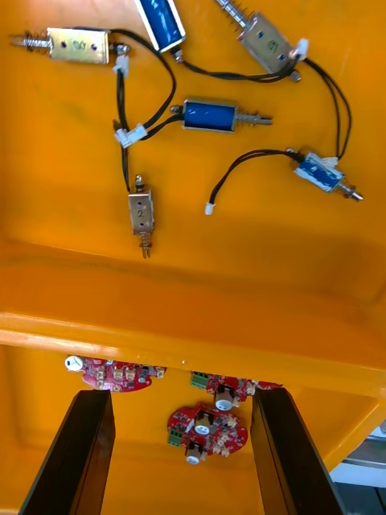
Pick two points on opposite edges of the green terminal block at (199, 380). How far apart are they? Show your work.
True span ≈ 1.7 cm
Edge pixels: (190, 378), (208, 382)
Span in the image = √((208 - 190)² + (382 - 378)²) = 18 px
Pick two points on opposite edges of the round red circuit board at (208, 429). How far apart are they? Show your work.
True span ≈ 9.1 cm
Edge pixels: (168, 419), (246, 440)
Span in the image = √((246 - 168)² + (440 - 419)²) = 81 px
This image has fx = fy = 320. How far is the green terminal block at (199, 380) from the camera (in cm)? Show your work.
Distance = focal length × true span / span in the image = 320 × 1.7 / 18 = 30.2 cm
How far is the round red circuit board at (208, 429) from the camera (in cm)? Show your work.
Distance = focal length × true span / span in the image = 320 × 9.1 / 81 = 36.0 cm
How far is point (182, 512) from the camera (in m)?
0.373
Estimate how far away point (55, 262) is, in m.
0.228
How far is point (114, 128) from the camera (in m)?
0.189
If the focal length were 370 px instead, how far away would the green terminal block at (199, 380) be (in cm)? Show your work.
Distance = focal length × true span / span in the image = 370 × 1.7 / 18 = 34.9 cm
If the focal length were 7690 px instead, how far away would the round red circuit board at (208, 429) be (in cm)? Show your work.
Distance = focal length × true span / span in the image = 7690 × 9.1 / 81 = 863.9 cm
